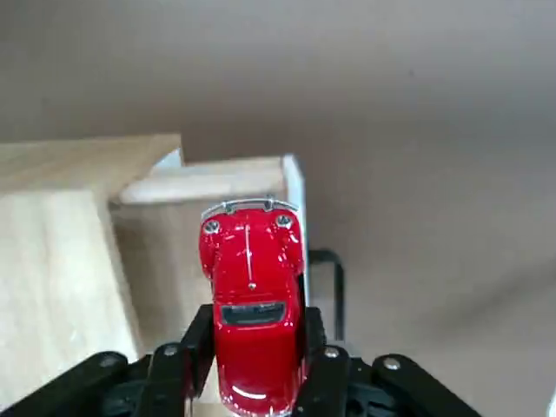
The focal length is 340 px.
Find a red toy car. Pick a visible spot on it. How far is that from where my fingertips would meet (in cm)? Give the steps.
Where the fingertips would meet: pixel (261, 322), depth: about 15.6 cm
Red toy car: pixel (249, 242), depth: about 13.9 cm
Ahead = object depth - fingertip depth = 13.9 - 15.6 = -1.7 cm
Right of the fingertips: about -0.4 cm
Down from the fingertips: about -3.9 cm
Total distance = sqrt(ahead^2 + right^2 + down^2) = sqrt((-1.7)^2 + (-0.4)^2 + (-3.9)^2) = 4.3 cm
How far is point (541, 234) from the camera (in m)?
0.444
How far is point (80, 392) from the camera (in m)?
0.089
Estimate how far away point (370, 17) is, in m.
0.346
